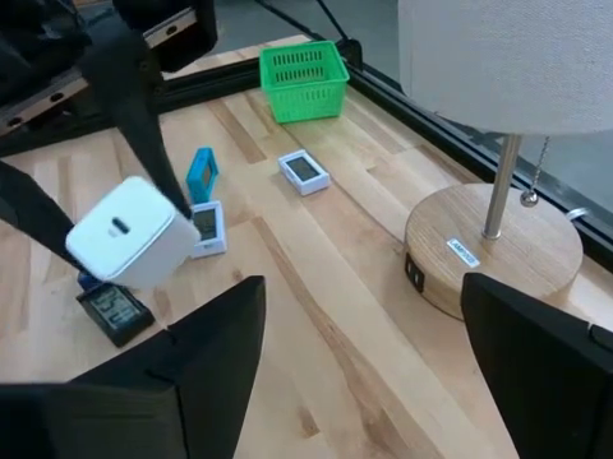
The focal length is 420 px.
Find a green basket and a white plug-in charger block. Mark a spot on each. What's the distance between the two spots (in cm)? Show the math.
Green basket: pixel (299, 64), depth ~ 64.2 cm
White plug-in charger block: pixel (130, 241), depth ~ 15.9 cm
Gap across the image ~ 26.1 cm
Depth gap = 64.2 - 15.9 = 48.3 cm
Total distance = sqrt(gap across the image**2 + depth gap**2) = sqrt(26.1**2 + 48.3**2) = 54.9 cm
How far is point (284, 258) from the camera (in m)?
0.384
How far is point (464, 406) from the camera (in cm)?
27.5
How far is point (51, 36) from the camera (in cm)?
16.9
